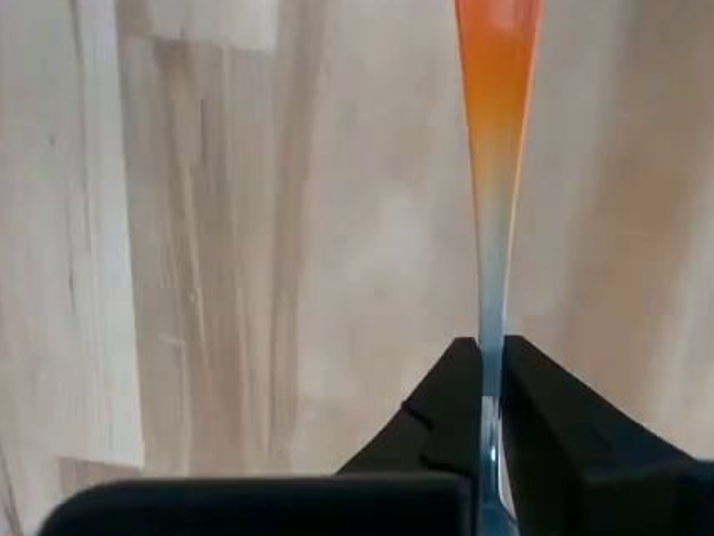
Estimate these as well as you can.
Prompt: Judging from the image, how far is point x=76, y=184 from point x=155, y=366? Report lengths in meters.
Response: Approximately 0.061 m.

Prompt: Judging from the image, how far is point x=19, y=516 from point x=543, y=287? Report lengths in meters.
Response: Approximately 0.210 m.

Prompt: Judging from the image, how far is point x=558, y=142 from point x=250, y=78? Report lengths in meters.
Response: Approximately 0.086 m.

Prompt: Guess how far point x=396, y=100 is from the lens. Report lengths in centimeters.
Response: Approximately 14.8 cm.

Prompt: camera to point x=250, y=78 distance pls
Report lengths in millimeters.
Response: Approximately 153 mm.

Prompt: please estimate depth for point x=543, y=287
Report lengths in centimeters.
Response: Approximately 15.7 cm.

